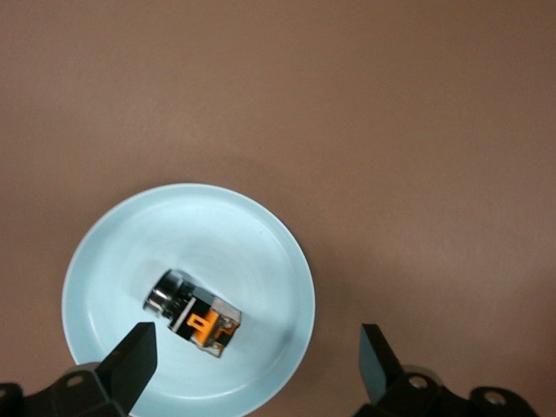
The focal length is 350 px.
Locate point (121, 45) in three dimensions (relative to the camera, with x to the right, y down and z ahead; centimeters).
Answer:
(-12.0, -12.5, 26.5)

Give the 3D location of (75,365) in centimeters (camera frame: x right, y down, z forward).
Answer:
(-16.0, 12.4, 27.1)

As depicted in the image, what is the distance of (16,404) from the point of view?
0.098 m

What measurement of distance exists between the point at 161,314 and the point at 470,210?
26.1cm

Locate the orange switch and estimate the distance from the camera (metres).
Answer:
(195, 312), 0.241 metres

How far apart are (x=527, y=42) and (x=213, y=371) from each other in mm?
377

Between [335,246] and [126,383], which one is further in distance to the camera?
[335,246]

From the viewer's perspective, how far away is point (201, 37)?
270mm

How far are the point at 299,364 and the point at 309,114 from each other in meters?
0.205

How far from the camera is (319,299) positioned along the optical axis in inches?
11.17

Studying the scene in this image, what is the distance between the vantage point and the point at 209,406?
26.9 centimetres

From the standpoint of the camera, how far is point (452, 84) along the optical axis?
0.939ft

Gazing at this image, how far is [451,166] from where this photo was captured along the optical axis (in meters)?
0.288

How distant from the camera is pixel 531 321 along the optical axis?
298 mm

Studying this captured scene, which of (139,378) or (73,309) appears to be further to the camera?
(73,309)

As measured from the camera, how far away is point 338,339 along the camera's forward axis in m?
0.286

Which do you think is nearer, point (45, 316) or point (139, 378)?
point (139, 378)

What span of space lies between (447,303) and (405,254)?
0.186 ft
